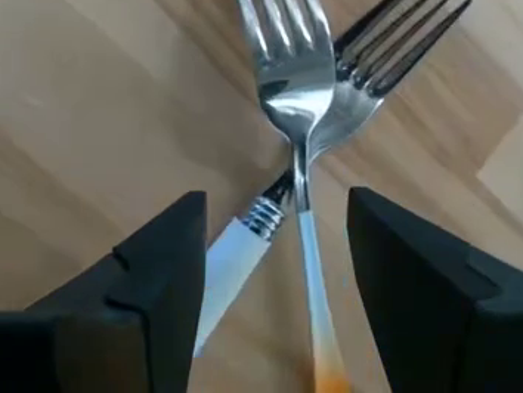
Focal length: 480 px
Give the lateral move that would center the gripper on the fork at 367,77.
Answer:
2.9 centimeters to the right
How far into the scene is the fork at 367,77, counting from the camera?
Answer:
14.4 centimeters
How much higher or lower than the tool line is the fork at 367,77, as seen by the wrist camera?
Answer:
1.9 centimeters up
